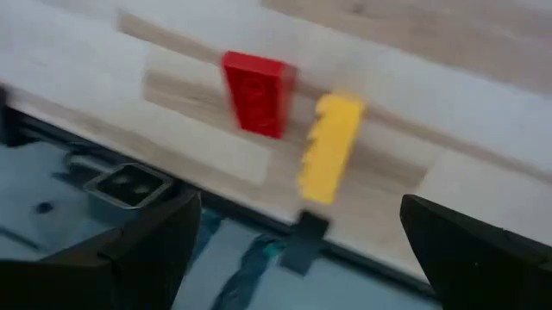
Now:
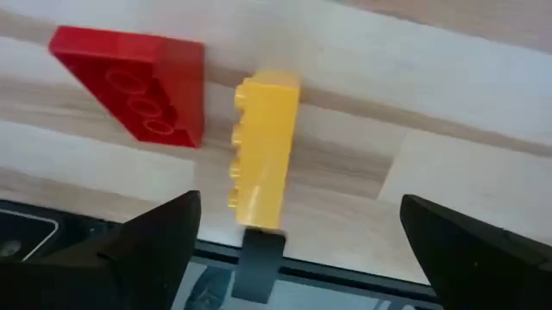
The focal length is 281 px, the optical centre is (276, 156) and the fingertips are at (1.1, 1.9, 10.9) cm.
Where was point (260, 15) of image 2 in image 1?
[342, 53]
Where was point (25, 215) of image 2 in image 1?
[147, 171]
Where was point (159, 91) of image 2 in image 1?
[273, 96]
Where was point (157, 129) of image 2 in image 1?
[258, 121]
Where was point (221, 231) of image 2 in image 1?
[282, 207]
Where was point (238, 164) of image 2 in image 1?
[312, 155]
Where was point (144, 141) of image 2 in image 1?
[245, 129]
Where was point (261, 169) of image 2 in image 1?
[325, 162]
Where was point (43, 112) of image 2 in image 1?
[178, 100]
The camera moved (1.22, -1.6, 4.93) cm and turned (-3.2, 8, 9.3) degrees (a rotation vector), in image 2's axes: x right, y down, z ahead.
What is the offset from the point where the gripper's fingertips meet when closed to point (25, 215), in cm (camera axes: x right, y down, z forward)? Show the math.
Same point in image 1: (147, 171)
Lens distortion: small
Without the rotation = (147, 171) rotated by (3.2, -8, -9.3) degrees = (100, 181)
Parallax in x = 100 − 25 = 75 px
Pixels from centre = 100 − 276 = -176 px
Depth = (focal length × move right − pixels from centre × move ahead) ÷ parallax = (281 × 1.22 − (-176) × 4.93) ÷ 75 = (342.82 − (-867.68)) ÷ 75 = 1210.5 ÷ 75 = 16.1 cm
Right of the camera ≈ -14.6 cm
Down from the camera ≈ 3.5 cm
From the fingertips = (right, down, depth) − fingertips = (-14.6, 3.5, 16.1) − (1.1, 1.9, 10.9) = (-15.7, 1.6, 5.2) cm
If I closed now, would that point be between the fingertips? no
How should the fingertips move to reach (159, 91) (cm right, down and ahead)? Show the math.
Same point in image 1: (273, 96)
Lens distortion: small
Without the rotation = (273, 96) rotated by (3.2, -8, -9.3) degrees = (222, 83)
Parallax in x = 222 − 159 = 63 px
Pixels from centre = 222 − 276 = -54 px
Depth = (focal length × move right − pixels from centre × move ahead) ÷ parallax = (281 × 1.22 − (-54) × 4.93) ÷ 63 = (342.82 − (-266.22)) ÷ 63 = 609.04 ÷ 63 = 9.7 cm
Right of the camera = (x − centre x) × depth ÷ focal length = (159 − 276) × 9.7 ÷ 281 = -4.0 cm
Down from the camera = (y − centre y) × depth ÷ focal length = (91 − 156) × 9.7 ÷ 281 = -2.2 cm
From the fingertips = (right, down, depth) − fingertips = (-4.0, -2.2, 9.7) − (1.1, 1.9, 10.9) = (-5.1, -4.1, -1.2) cm
If I closed now, would that point be between the fingertips? no
